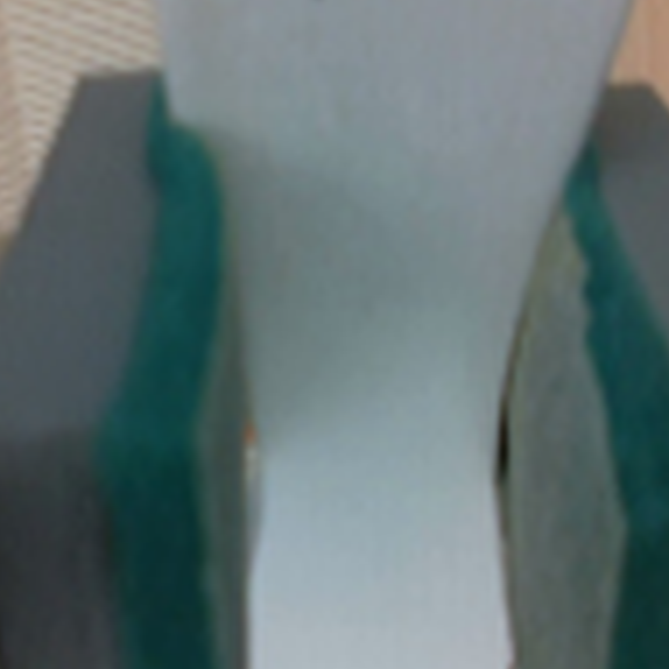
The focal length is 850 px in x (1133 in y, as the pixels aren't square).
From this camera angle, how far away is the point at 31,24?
7.32 inches

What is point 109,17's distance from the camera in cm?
18.6

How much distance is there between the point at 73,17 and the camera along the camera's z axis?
0.608ft

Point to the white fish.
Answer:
(376, 214)

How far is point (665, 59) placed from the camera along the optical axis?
0.584 ft
